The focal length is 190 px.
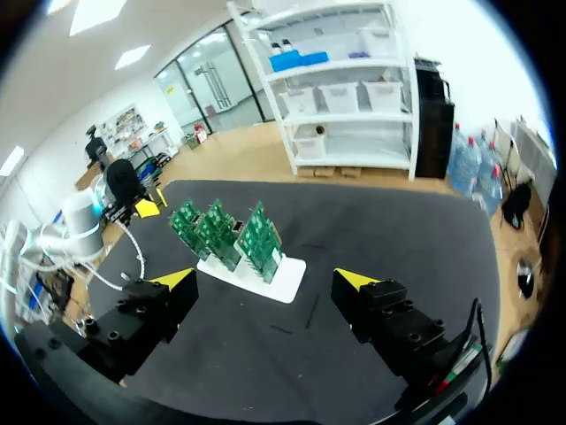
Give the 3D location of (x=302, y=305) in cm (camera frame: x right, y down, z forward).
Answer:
(4.9, 15.5, 25.9)

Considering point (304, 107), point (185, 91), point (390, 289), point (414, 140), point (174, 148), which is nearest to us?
point (390, 289)

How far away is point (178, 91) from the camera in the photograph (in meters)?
3.49

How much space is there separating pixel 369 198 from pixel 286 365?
0.35 meters

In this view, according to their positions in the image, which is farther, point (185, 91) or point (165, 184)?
point (185, 91)

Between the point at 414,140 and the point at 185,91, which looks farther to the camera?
the point at 185,91

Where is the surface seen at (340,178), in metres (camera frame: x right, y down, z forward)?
(0.611, -0.249, 1.577)

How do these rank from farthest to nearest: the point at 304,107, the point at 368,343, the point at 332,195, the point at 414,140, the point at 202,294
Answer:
the point at 304,107 > the point at 414,140 > the point at 332,195 > the point at 202,294 > the point at 368,343

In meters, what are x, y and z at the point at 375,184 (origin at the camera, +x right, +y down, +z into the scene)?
(0.874, -0.183, 1.392)

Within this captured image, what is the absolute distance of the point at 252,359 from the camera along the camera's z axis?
0.21m

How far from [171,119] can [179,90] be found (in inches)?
31.59

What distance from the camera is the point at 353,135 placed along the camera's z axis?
1700mm

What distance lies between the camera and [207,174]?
8.187 ft

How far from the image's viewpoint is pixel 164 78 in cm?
323.3

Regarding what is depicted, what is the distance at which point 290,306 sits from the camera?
0.26 meters

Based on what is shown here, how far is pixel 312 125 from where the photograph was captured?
5.232 feet

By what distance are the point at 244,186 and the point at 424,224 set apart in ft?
1.59

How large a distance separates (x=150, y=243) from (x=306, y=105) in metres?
1.42

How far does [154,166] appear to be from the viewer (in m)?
3.33

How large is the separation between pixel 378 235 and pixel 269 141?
2599mm

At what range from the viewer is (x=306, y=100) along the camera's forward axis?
1.29 metres

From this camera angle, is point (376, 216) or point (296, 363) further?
point (376, 216)

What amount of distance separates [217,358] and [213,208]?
0.816 ft
